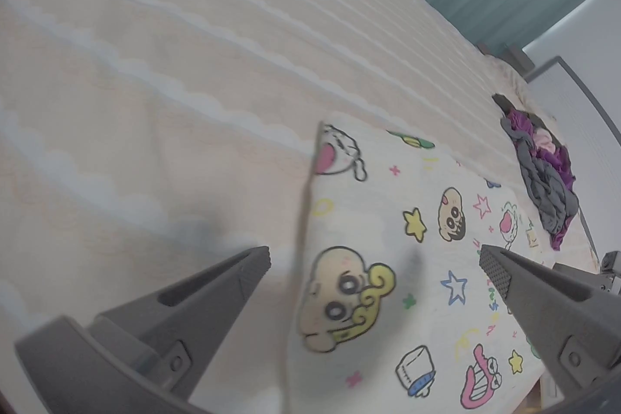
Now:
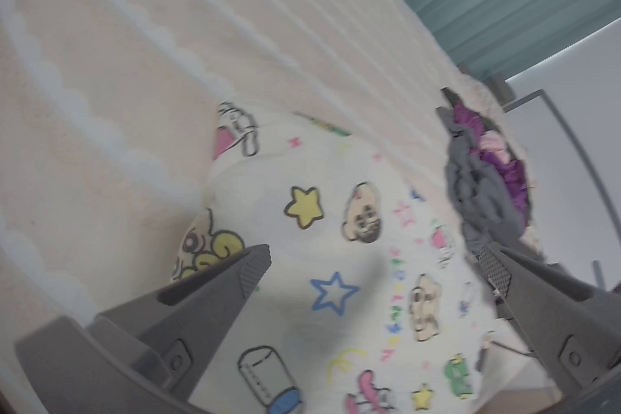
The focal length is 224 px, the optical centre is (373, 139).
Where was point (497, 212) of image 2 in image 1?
[562, 201]
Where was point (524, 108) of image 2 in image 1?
[545, 76]
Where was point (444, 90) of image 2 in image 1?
[495, 97]
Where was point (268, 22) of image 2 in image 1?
[435, 126]
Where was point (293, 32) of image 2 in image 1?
[444, 124]
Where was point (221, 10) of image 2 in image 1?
[421, 137]
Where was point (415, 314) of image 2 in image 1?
hidden
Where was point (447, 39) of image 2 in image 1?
[462, 21]
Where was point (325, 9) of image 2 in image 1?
[433, 78]
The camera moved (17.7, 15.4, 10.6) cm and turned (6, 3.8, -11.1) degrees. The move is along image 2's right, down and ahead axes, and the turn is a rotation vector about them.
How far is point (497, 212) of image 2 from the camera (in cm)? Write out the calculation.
Same point in image 1: (562, 201)
Lens distortion: too large to triangulate
Depth ≈ 33.0 cm
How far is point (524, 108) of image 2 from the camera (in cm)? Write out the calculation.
Same point in image 1: (545, 76)
Lens distortion: too large to triangulate
Depth ≈ 144.3 cm
